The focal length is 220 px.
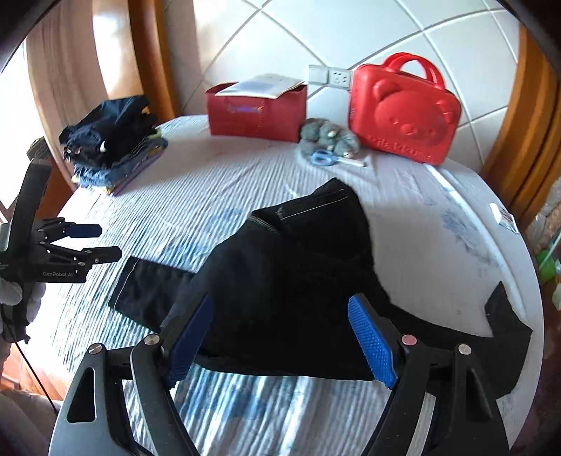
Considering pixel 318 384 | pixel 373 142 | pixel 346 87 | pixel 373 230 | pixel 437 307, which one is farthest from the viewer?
pixel 346 87

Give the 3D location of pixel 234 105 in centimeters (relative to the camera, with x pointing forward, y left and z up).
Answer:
(47.9, 11.5, 34.4)

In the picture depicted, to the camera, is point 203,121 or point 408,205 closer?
point 408,205

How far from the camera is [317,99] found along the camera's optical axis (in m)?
0.734

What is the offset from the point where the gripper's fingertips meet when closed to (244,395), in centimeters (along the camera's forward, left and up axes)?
(7.8, 4.3, -15.4)

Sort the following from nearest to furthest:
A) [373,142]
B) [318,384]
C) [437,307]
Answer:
[318,384] < [437,307] < [373,142]

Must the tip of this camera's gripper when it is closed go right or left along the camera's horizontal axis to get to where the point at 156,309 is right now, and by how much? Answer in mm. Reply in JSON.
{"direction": "left", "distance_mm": 181}

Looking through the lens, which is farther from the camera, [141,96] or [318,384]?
[141,96]

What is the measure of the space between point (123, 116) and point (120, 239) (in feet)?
1.089

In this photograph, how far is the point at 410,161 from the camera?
50.7cm

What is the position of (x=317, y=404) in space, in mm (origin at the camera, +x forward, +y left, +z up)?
(197, -46, -200)

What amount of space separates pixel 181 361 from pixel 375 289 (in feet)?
0.875

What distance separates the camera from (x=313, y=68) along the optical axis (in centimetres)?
63.3

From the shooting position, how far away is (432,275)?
0.291m

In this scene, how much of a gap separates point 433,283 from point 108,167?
0.738 m

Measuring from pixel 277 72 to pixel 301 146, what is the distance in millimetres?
476

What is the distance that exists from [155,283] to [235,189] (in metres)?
0.239

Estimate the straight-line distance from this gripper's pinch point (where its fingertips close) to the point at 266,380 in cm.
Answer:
16.6

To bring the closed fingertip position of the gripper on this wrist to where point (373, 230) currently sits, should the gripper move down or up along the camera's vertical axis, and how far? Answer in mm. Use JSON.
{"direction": "up", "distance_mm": 48}

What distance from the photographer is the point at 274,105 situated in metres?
0.459

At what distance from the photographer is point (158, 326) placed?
252mm

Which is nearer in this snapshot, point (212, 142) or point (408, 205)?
point (408, 205)

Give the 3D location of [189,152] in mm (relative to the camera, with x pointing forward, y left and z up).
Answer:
(539, 252, 240)

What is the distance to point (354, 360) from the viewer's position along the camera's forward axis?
0.689 feet

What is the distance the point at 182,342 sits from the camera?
0.236 ft

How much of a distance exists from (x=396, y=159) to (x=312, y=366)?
0.545 m

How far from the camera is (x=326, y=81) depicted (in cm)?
65.9
